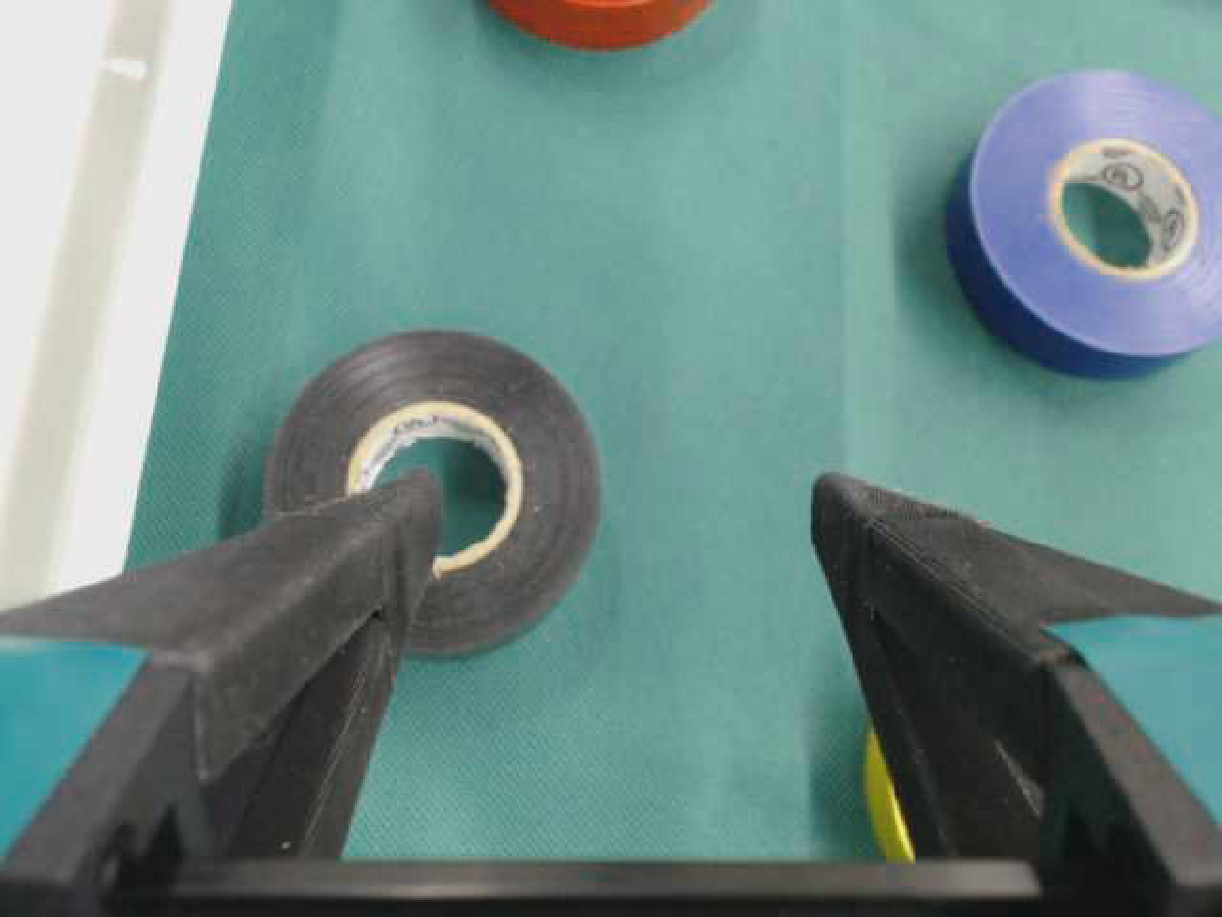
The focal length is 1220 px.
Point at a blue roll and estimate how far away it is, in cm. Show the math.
Location: (1117, 132)
Endpoints: (1084, 71), (1084, 375)
Apparent span = 375 - 71 = 304 px
Real span ≈ 7.3 cm
Depth = focal length · real span / apparent span = 1220 · 7.3 / 304 = 29.3 cm
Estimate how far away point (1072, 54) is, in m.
0.314
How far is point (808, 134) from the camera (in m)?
0.300
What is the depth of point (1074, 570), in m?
0.116
